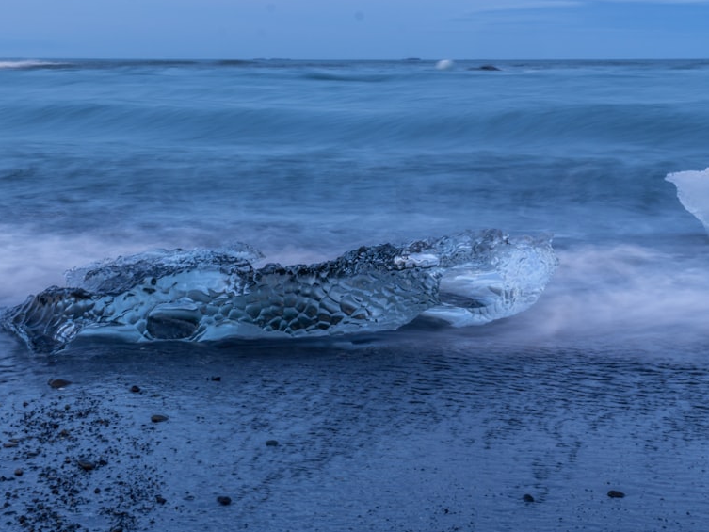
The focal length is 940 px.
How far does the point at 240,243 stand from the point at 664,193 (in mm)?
3908

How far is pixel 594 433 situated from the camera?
254 cm

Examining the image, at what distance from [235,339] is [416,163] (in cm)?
621

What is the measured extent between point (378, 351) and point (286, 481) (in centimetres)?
106

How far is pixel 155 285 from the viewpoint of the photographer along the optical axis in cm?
335

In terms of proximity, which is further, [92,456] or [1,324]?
[1,324]

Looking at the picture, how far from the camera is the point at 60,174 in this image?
26.2ft

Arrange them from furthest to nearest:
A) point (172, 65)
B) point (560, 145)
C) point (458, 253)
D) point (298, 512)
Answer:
point (172, 65) > point (560, 145) > point (458, 253) > point (298, 512)

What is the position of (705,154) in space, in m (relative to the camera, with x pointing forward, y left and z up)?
(10.07, -3.65, 1.16)

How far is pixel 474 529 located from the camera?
6.61ft

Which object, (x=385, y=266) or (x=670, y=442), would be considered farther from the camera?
(x=385, y=266)

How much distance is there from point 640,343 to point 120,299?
72.9 inches

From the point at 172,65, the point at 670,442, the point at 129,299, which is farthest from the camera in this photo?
the point at 172,65

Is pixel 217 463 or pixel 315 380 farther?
pixel 315 380

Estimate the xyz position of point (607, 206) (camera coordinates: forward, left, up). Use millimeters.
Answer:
(6861, -1805, 425)

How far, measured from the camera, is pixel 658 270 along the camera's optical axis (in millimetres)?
4650

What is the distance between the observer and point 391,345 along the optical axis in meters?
3.28

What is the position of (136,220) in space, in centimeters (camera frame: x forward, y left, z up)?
(601, 140, 29)

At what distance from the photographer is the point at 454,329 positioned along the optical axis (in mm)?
3475

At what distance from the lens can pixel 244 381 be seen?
2.89 m

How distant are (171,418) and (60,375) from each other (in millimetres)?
542

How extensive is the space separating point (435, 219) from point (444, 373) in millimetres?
3433

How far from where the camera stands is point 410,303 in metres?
3.48
